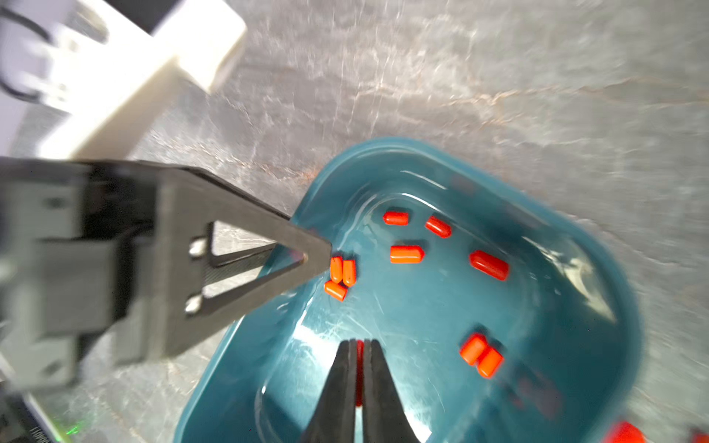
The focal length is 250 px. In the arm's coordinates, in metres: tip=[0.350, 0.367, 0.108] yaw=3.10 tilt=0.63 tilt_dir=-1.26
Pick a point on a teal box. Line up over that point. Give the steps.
Teal box: pixel (422, 306)
Where the gripper would land: (387, 306)
Error right in the picture: about 0.025 m
Error up in the picture: about 0.001 m
Picture right, in the arm's axes = (cos(yaw), sin(yaw)) = (cos(3.10), sin(3.10)) = (-0.999, 0.042)
Picture up, in the arm's axes = (-sin(yaw), cos(yaw)) = (-0.042, -0.999)
Move = error right * picture right + error up * picture up = 0.025 * (-0.999, 0.042) + 0.001 * (-0.042, -0.999) = (-0.025, 0.000) m
Target = tip + move = (0.350, 0.367) + (-0.025, 0.000) = (0.325, 0.367) m
Length of the move = sqrt((-0.025)^2 + 0.000^2) = 0.025 m
Lined up before moving (within 0.02 m)? 0.025 >= 0.02, so no
